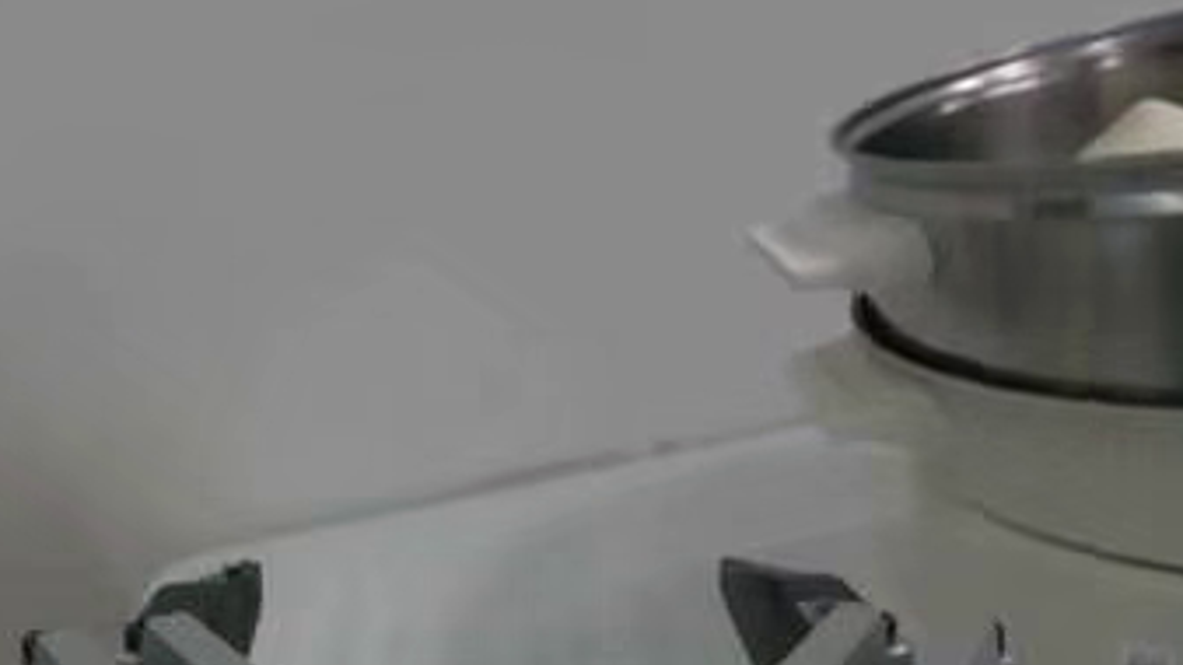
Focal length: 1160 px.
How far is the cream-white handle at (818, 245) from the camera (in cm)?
42.1
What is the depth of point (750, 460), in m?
0.716
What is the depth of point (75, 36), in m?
0.720
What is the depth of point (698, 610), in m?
0.562
